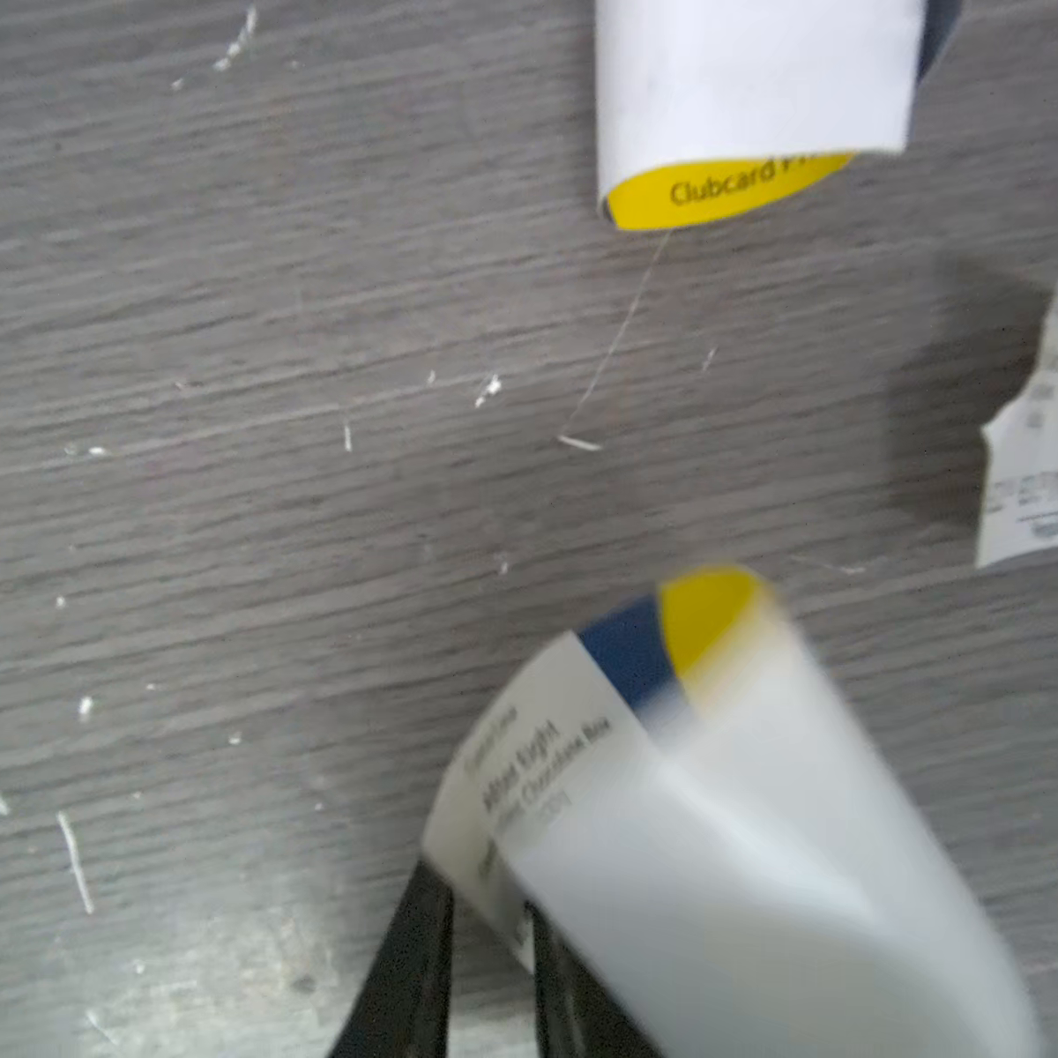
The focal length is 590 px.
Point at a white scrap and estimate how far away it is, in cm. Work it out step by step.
Position in the image: (62, 817)
Edges: (61, 810), (91, 914)
Size in the image = sqrt((91 - 61)^2 + (914 - 810)^2) = 108 px
True size ≈ 1.7 cm
Depth = focal length * true size / size in the image = 590 * 1.7 / 108 = 9.3 cm
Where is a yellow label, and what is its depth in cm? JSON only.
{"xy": [679, 196], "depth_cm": 9.4}
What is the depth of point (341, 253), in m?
0.101
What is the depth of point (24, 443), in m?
0.099
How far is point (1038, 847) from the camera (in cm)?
10.1
